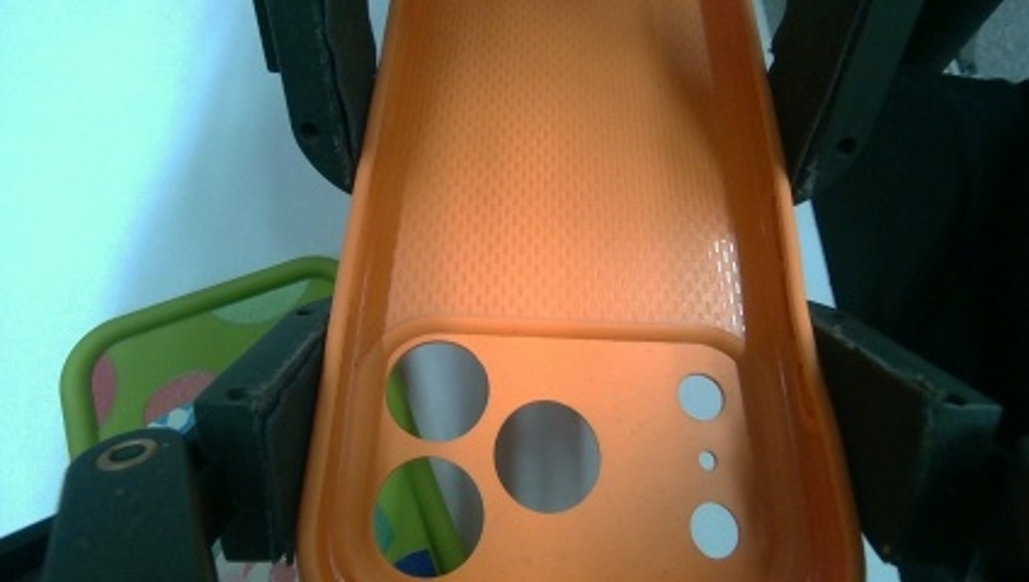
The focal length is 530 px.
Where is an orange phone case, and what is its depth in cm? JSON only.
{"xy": [552, 207], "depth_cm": 8.9}
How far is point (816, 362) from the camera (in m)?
0.075
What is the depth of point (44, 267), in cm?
14.7
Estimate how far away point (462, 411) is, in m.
0.136
